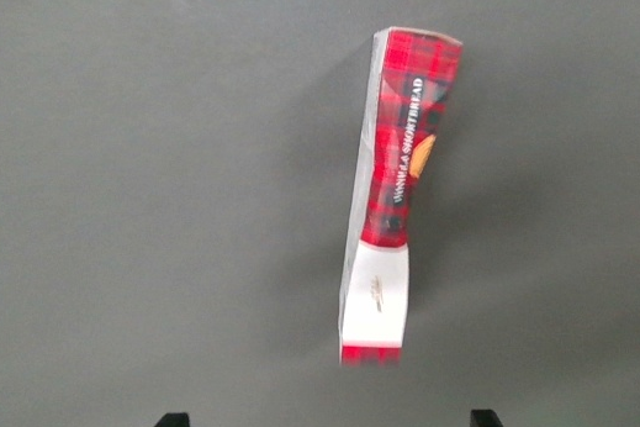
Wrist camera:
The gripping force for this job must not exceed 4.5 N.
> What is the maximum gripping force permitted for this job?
4.5 N
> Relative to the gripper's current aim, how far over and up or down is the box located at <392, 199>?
Right: 3.1 cm / up: 6.8 cm
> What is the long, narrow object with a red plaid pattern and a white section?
It appears to be a package of vanilla shortbread.
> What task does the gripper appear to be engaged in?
Possibly approaching an item to grasp it.
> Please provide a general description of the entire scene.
A narrow, slightly dented carton with red plaid and white areas is seen against a plain dark grey surface. Soft shadows fall around it, and two dark tips, likely those of the gripper, are visible at the bottom edge of the view.
